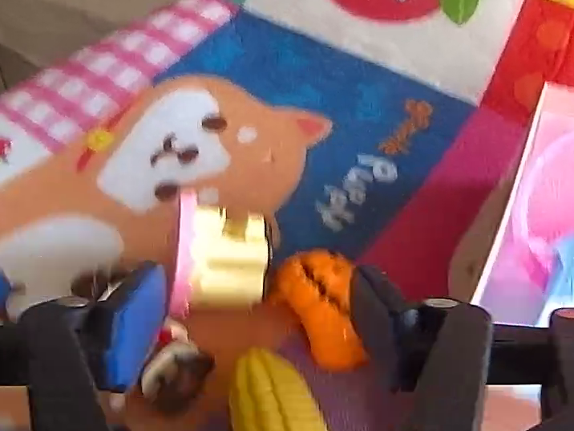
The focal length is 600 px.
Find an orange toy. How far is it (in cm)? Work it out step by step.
Pixel: (311, 282)
Edge pixels: (310, 251), (327, 370)
Span in pixels = √((327 − 310)² + (370 − 251)²) = 120 px
Actual span ≈ 5.1 cm
Depth = focal length × actual span / span in pixels = 600 × 5.1 / 120 = 25.5 cm
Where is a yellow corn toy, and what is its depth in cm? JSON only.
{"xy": [271, 402], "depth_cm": 19.3}
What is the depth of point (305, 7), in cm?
45.4
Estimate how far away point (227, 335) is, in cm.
25.5
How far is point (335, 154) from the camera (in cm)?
36.2
